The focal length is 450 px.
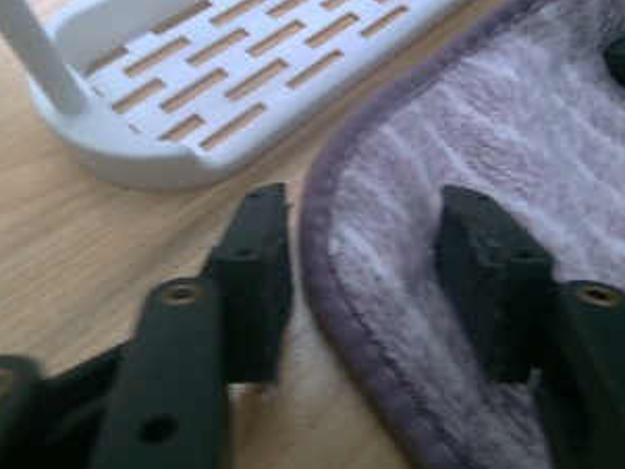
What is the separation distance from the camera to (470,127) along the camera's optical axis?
10.6 cm

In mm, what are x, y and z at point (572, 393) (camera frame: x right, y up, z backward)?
(36, -22, -61)

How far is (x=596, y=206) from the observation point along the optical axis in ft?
0.314

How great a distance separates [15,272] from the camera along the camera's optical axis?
11.1cm

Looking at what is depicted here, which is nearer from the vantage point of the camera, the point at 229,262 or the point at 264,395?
the point at 229,262

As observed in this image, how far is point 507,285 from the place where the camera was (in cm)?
6.7

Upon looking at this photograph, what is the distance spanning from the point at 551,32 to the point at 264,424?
126mm

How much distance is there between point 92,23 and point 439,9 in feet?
0.353

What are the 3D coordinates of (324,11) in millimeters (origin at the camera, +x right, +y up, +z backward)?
(4, 74, -147)

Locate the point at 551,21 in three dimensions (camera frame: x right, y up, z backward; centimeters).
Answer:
(6.6, 5.9, -12.0)

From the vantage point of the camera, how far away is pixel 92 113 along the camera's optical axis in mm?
112

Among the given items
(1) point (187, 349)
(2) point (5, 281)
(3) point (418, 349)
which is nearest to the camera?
(1) point (187, 349)

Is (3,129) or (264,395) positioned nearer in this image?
(264,395)

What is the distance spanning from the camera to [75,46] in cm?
12.9

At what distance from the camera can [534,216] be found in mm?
96

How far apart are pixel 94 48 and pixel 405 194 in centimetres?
10.2

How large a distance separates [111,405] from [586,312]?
0.208ft

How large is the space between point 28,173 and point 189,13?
0.227ft

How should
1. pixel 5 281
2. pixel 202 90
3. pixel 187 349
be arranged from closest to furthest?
pixel 187 349 < pixel 5 281 < pixel 202 90

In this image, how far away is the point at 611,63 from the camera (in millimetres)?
115

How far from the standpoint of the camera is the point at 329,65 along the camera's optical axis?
0.136 metres

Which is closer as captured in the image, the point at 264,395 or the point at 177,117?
the point at 264,395
